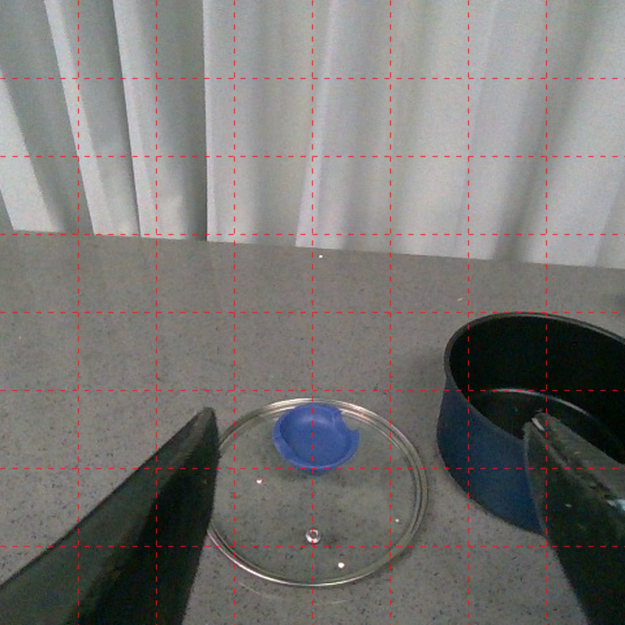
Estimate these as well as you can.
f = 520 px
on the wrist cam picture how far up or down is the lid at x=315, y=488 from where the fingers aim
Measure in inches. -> down: 9
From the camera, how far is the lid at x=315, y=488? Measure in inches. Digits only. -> 15
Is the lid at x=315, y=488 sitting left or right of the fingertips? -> left
